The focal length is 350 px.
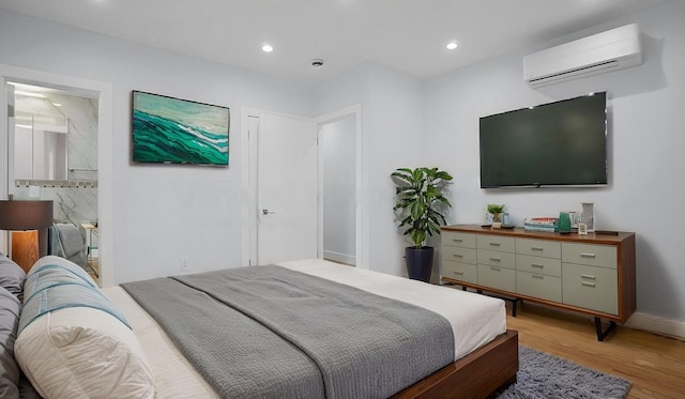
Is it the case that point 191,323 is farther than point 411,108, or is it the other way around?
point 411,108

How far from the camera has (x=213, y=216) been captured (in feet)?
12.4

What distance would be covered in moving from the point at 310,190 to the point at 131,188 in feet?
6.61

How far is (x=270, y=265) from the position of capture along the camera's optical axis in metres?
2.64

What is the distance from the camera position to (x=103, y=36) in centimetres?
318

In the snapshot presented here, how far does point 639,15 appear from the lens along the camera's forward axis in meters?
2.81

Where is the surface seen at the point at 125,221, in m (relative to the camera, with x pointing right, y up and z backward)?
(-2.03, -0.21, -3.26)

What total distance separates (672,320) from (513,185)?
1.59m

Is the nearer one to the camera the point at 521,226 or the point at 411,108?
the point at 521,226

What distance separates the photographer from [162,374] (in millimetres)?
1065

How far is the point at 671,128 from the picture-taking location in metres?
2.68

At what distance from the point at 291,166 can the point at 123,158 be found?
5.88 ft

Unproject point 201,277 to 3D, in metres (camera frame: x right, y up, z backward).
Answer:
(-0.92, -0.51, -2.29)

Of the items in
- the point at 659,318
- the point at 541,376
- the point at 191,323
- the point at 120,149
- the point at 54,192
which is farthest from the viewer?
the point at 54,192

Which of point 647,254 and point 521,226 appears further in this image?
point 521,226

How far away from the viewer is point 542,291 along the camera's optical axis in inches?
114

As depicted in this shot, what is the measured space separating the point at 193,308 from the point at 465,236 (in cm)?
266

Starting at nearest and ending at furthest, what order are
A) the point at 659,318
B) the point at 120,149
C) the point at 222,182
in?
the point at 659,318 < the point at 120,149 < the point at 222,182

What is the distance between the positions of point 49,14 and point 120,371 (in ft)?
10.7

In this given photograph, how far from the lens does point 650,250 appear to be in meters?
2.77

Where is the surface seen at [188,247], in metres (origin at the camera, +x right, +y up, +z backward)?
(-1.59, -0.50, -3.62)

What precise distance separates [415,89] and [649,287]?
9.96 feet

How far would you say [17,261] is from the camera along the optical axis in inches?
96.0
